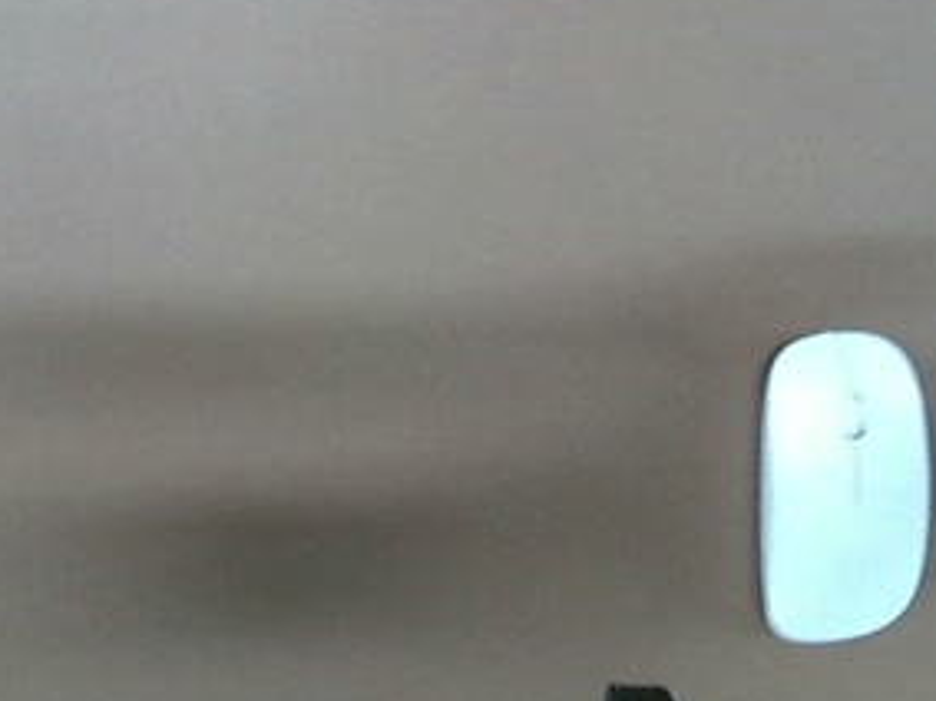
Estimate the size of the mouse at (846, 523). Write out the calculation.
True span ≈ 11.1 cm
Edges: (846, 332), (846, 639)
Apparent span = 639 - 332 = 307 px
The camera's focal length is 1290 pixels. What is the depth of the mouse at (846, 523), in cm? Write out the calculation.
Depth = focal length · true span / apparent span = 1290 · 11.1 / 307 = 46.6 cm
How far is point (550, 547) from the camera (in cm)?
45.2
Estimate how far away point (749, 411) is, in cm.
45.7
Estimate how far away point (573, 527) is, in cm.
45.2
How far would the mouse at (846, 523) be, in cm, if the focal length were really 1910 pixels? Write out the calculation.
Depth = focal length · true span / apparent span = 1910 · 11.1 / 307 = 69.1 cm
